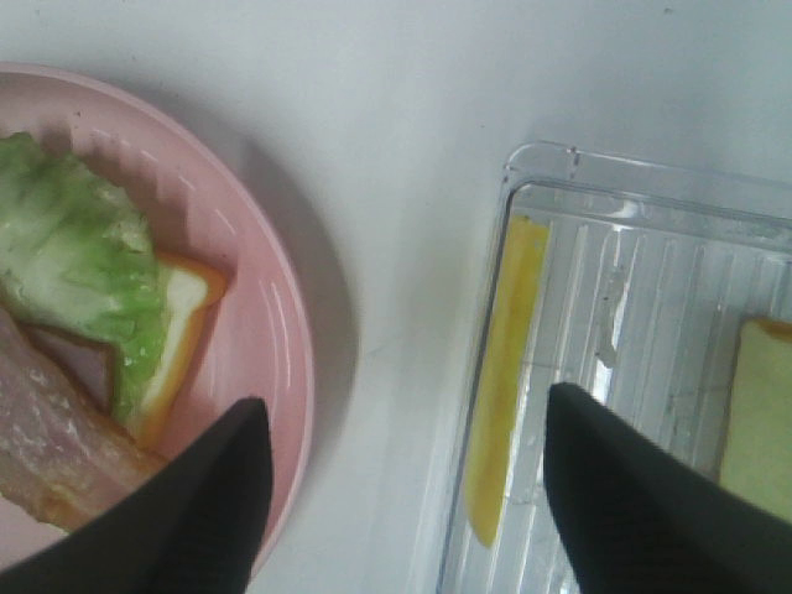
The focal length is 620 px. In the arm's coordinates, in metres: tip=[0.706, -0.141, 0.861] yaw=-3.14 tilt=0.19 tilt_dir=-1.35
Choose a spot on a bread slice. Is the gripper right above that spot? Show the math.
Bread slice: at (193, 284)
Going straight down, the gripper lands at: (401, 301)
Offset right in the image ≈ -0.072 m
Offset up in the image ≈ 0.010 m
Image right, in the arm's axes = (cos(yaw), sin(yaw)) = (cos(-3.14), sin(-3.14)) = (-1.000, -0.002)
Image up, in the arm's axes = (-sin(yaw), cos(yaw)) = (0.002, -1.000)
Move = offset right × image right + offset up × image up = -0.072 × (-1.000, -0.002) + 0.010 × (0.002, -1.000) = (0.072, -0.010) m
New position = tip + move = (0.706, -0.141) + (0.072, -0.010) = (0.778, -0.151) m
Length of the move = √(0.072² + (-0.010)²) = 0.073 m
Lined up (within 0.02 m)? 0.073 ≥ 0.02, so no
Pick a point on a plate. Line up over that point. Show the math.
Plate: at (204, 217)
Going straight down, the gripper lands at: (401, 301)
Offset right in the image ≈ -0.073 m
Offset up in the image ≈ 0.031 m
Image right, in the arm's axes = (cos(yaw), sin(yaw)) = (cos(-3.14), sin(-3.14)) = (-1.000, -0.002)
Image up, in the arm's axes = (-sin(yaw), cos(yaw)) = (0.002, -1.000)
Move = offset right × image right + offset up × image up = -0.073 × (-1.000, -0.002) + 0.031 × (0.002, -1.000) = (0.073, -0.031) m
New position = tip + move = (0.706, -0.141) + (0.073, -0.031) = (0.779, -0.172) m
Length of the move = √(0.073² + (-0.031)²) = 0.079 m
Already lined up (within 0.02 m)? 0.079 ≥ 0.02, so no
